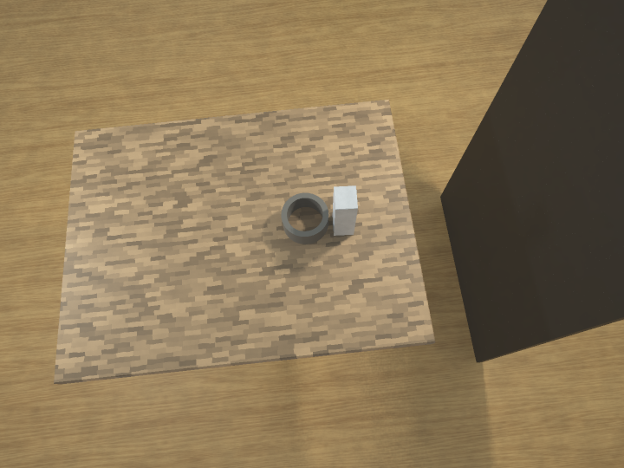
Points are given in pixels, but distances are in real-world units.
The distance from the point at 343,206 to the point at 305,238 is 134 millimeters.
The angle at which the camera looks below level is 70°.
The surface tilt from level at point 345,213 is 89°.
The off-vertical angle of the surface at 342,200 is 90°.
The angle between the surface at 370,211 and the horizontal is 0°.
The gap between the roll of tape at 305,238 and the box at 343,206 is 10 millimeters.
